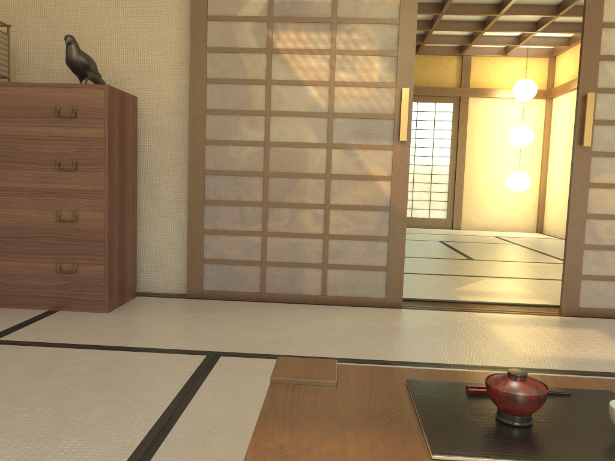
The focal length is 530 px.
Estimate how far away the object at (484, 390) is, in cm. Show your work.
Edge pixels: (466, 390), (570, 392)
Physical size ~ 20.1 cm
Size in the image = sqrt((570 - 466)**2 + (392 - 390)**2) = 104 px
Depth = focal length * physical size / size in the image = 530 * 20.1 / 104 = 102.4 cm
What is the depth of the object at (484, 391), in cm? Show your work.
Edge pixels: (466, 389), (571, 395)
Physical size ~ 19.9 cm
Size in the image = sqrt((571 - 466)**2 + (395 - 389)**2) = 105 px
Depth = focal length * physical size / size in the image = 530 * 19.9 / 105 = 100.4 cm
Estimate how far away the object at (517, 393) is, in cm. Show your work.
Edge pixels: (486, 392), (549, 392)
Physical size ~ 10.5 cm
Size in the image = 549 - 486 = 63 px
Depth = focal length * physical size / size in the image = 530 * 10.5 / 63 = 88.3 cm
